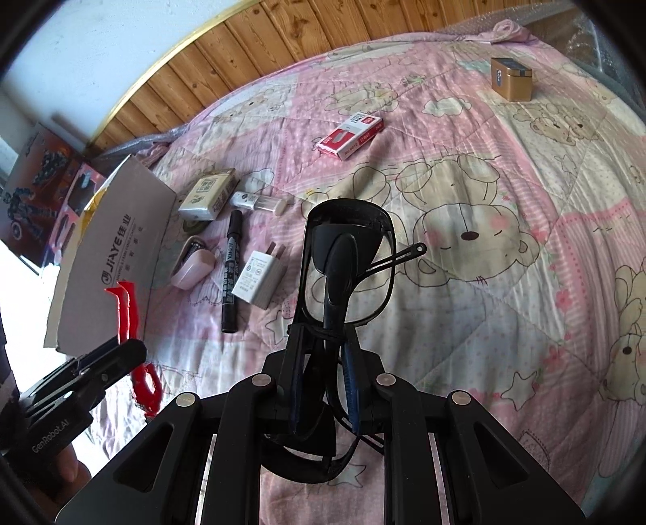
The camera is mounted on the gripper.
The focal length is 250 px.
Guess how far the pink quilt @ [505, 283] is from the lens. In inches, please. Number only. 5.3
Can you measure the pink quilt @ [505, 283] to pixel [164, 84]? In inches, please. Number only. 31.2
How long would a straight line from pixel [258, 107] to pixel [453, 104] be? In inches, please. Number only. 14.3
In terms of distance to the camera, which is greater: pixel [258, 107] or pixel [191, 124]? pixel [191, 124]
